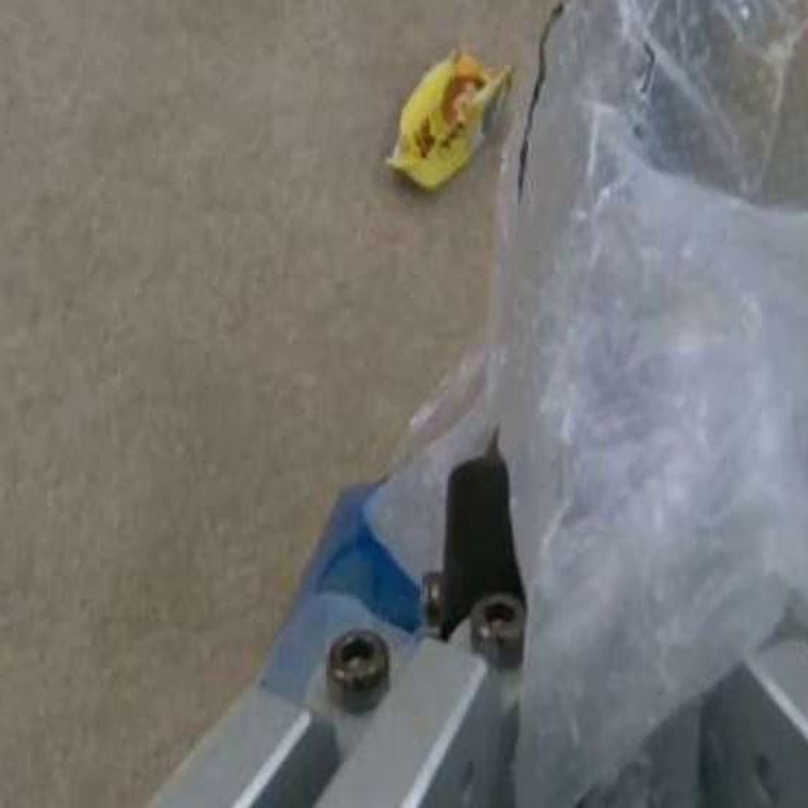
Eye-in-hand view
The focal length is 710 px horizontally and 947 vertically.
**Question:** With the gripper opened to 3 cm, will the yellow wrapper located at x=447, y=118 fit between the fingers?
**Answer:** No

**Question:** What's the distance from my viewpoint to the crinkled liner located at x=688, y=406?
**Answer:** About 9.6 cm

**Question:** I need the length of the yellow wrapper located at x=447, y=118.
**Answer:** About 8.9 cm

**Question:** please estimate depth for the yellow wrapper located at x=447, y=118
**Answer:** About 47.0 cm

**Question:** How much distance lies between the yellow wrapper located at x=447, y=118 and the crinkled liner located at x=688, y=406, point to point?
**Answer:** About 41.0 cm

